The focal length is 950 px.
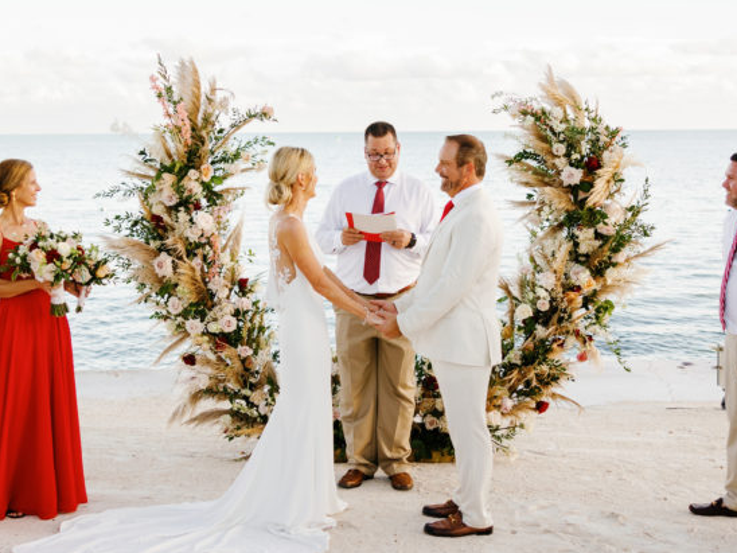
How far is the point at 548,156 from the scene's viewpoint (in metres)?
7.53

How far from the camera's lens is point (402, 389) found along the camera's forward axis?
736 cm

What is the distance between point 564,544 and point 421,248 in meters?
2.49

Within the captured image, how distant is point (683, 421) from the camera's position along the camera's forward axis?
31.4 ft

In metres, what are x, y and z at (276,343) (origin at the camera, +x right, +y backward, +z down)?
(-0.80, -8.28, 0.57)

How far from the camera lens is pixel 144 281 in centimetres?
738

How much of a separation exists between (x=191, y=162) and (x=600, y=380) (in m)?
7.08

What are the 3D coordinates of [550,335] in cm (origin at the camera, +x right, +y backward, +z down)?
(146, -770, 47)

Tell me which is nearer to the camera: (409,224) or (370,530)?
(370,530)

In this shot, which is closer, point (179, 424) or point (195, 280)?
point (195, 280)

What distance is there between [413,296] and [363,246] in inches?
41.1

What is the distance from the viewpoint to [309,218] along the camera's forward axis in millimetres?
45535

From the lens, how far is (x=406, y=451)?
744 centimetres

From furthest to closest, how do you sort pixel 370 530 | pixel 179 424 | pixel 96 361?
1. pixel 96 361
2. pixel 179 424
3. pixel 370 530

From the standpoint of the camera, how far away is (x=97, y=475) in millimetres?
7608

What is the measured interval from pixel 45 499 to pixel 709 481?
4.85m

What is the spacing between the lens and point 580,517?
6551 mm

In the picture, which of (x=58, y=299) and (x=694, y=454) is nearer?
(x=58, y=299)

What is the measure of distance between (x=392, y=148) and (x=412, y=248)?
0.79 meters

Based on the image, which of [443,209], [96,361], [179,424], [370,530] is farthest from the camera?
[96,361]

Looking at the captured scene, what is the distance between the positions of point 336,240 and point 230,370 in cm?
132

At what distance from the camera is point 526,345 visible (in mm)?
7725

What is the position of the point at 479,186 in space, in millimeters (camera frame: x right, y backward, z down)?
(718, -6165, -587)
